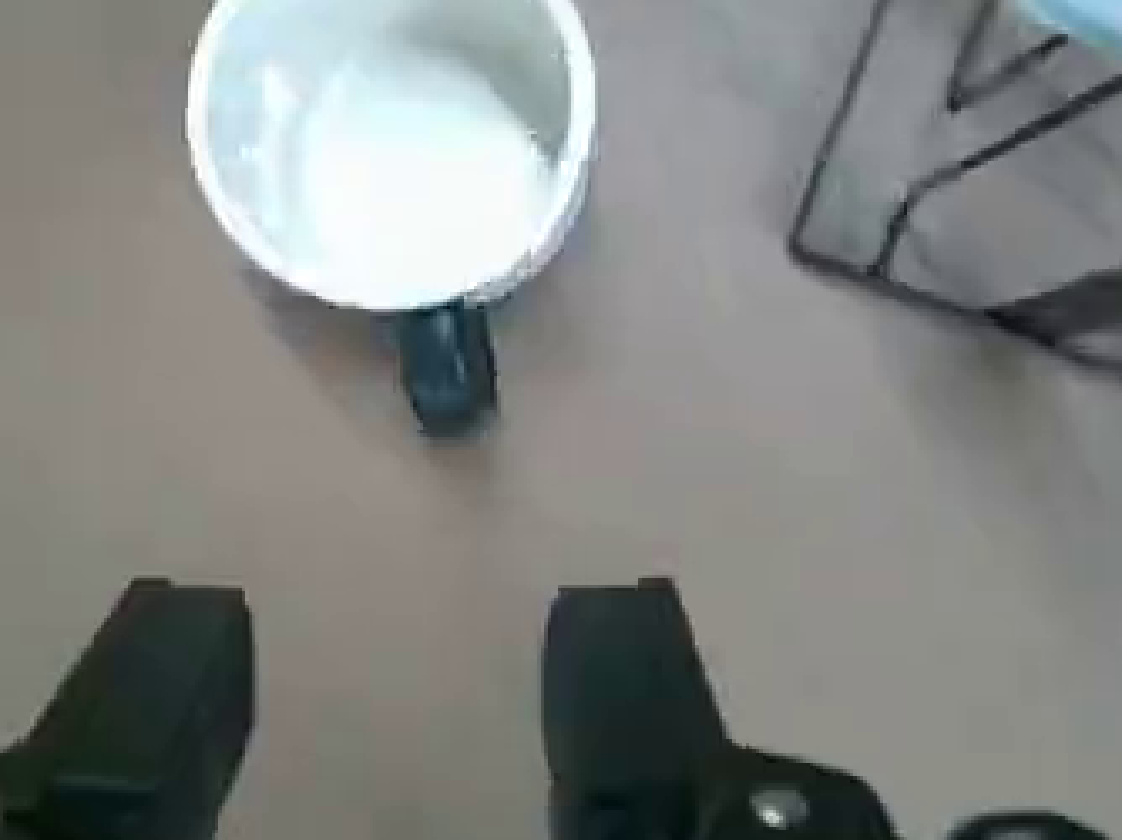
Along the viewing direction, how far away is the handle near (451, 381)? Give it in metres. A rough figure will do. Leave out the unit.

0.30

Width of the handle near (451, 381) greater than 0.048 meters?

no

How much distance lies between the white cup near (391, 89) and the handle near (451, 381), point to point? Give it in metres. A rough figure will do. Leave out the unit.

0.11

